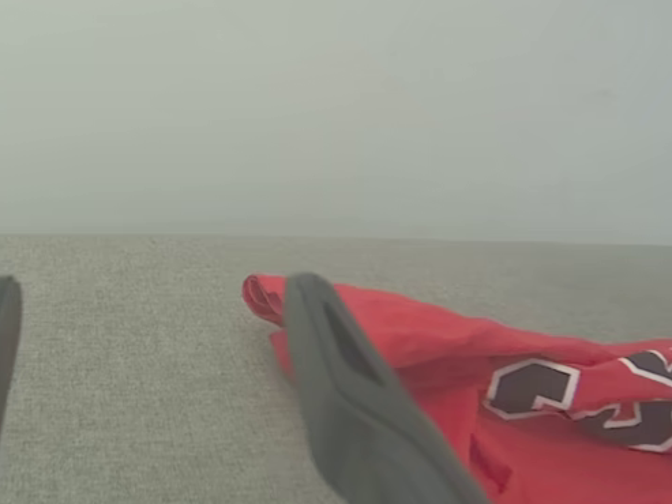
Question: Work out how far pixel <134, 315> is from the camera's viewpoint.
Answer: about 33.1 centimetres

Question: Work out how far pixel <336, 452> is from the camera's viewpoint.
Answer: about 8.5 centimetres

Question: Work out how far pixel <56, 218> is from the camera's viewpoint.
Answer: about 58.4 centimetres

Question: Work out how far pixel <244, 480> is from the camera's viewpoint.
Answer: about 25.2 centimetres

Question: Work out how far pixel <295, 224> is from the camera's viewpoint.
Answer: about 67.7 centimetres

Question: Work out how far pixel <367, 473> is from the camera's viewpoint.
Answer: about 7.8 centimetres

